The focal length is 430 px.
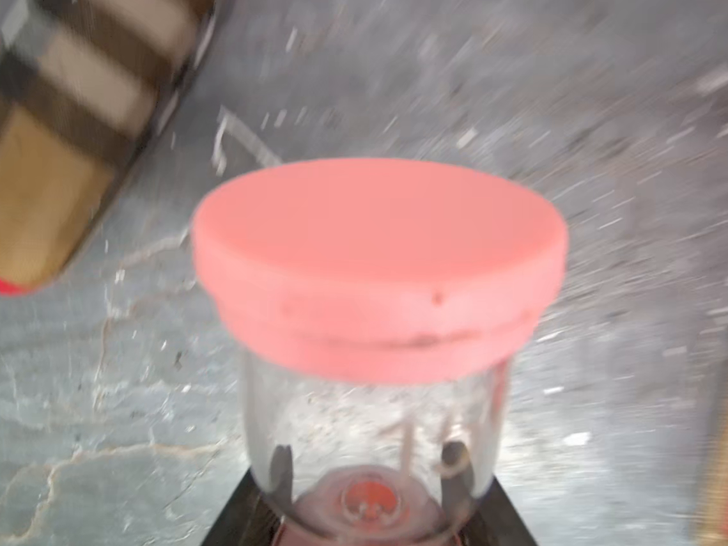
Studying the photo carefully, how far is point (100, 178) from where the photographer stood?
168 mm

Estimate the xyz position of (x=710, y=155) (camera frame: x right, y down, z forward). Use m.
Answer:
(0.171, -0.055, 0.206)

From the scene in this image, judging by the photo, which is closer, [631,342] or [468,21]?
[468,21]

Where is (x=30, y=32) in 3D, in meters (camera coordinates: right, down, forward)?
(-0.125, -0.084, 0.155)

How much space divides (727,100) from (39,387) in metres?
0.355

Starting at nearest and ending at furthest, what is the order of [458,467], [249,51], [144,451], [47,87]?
[458,467] < [47,87] < [249,51] < [144,451]

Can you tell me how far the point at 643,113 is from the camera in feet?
0.663

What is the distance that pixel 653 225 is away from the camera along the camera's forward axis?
0.210 m

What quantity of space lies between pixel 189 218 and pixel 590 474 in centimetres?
23.2

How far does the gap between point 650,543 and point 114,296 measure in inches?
11.54

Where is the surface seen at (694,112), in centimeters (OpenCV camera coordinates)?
(16.1, -7.4, 20.3)

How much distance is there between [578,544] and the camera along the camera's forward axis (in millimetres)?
230

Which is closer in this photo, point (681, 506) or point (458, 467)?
point (458, 467)

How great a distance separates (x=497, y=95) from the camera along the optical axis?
0.198 meters

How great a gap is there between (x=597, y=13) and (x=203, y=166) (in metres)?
0.198

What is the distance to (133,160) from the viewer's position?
183 mm

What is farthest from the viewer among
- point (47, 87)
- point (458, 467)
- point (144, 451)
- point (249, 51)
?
point (144, 451)

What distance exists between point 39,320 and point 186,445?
8.8cm

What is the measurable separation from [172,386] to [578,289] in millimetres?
203

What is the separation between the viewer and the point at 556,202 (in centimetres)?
20.7

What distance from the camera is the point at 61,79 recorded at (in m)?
0.156

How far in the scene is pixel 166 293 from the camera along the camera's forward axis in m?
0.204

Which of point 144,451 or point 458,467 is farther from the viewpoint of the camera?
point 144,451
